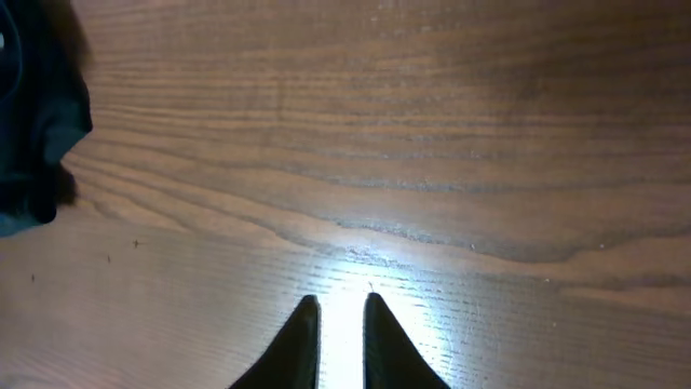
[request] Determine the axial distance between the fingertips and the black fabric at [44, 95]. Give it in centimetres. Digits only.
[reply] 21.7
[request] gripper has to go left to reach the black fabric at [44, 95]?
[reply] Yes.
